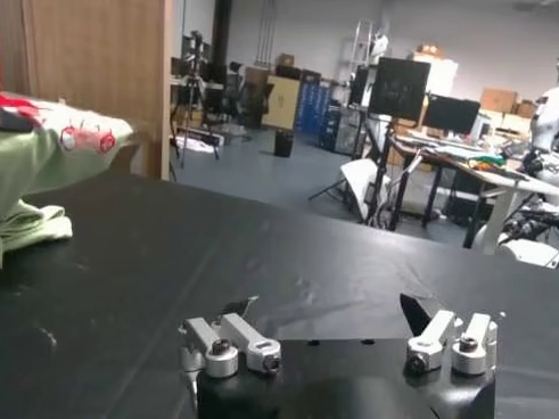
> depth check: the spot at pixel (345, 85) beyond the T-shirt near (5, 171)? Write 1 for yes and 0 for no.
1
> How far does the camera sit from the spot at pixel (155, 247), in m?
Looks like 0.445 m.
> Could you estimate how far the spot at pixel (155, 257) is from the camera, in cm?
Its depth is about 42.2 cm.
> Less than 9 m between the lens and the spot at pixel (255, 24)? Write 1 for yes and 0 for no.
1
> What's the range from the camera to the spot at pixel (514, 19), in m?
6.154 m, roughly.
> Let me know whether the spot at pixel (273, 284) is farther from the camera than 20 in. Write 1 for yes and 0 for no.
0
